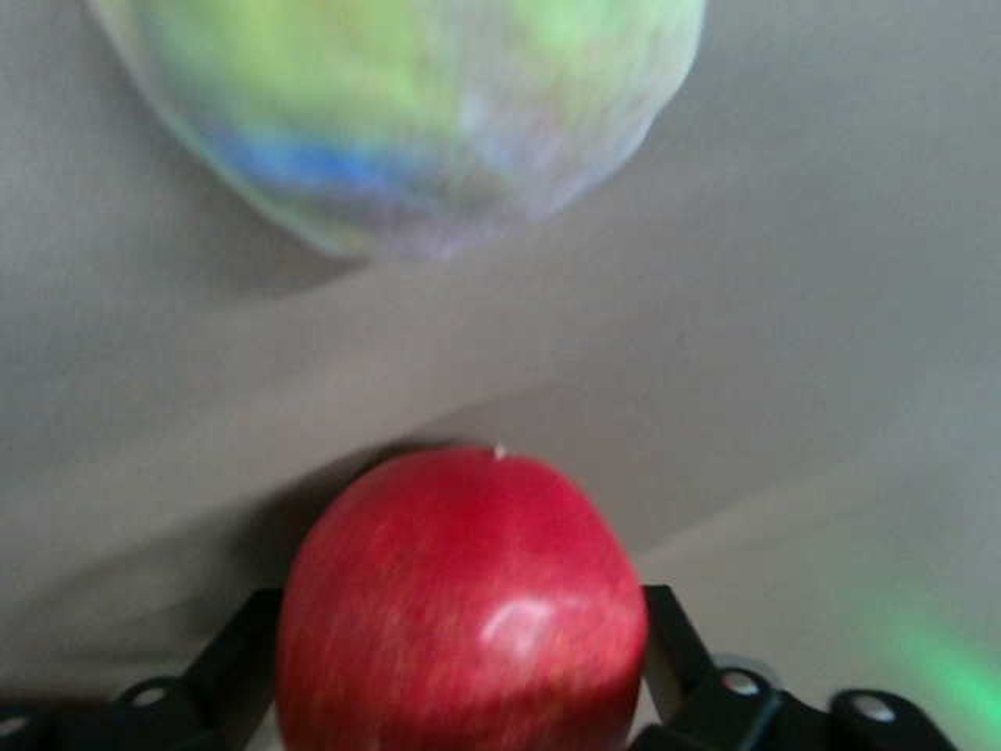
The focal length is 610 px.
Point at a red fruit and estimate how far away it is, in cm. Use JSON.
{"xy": [463, 610], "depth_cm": 10.2}
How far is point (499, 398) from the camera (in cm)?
14.6
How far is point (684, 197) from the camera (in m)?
0.144
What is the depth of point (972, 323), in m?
0.197
